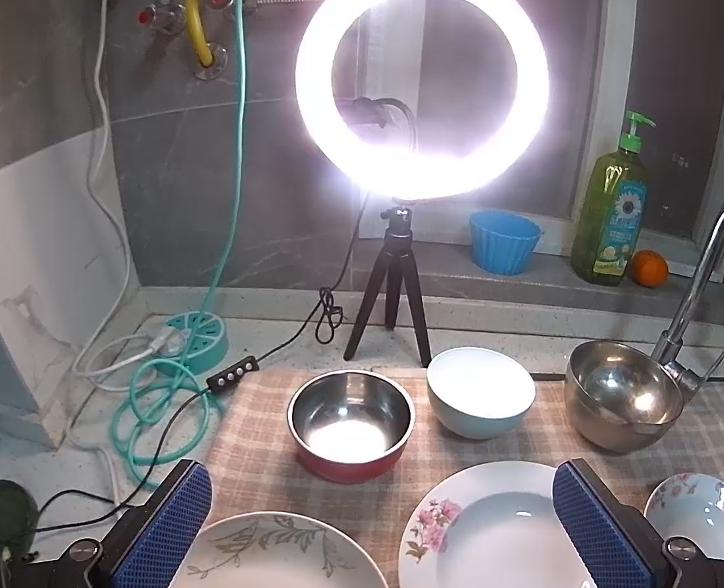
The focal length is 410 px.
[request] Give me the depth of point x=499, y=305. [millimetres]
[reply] 583 mm
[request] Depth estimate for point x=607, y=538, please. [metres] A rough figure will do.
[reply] 0.07 m
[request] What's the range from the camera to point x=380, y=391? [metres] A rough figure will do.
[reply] 0.38 m
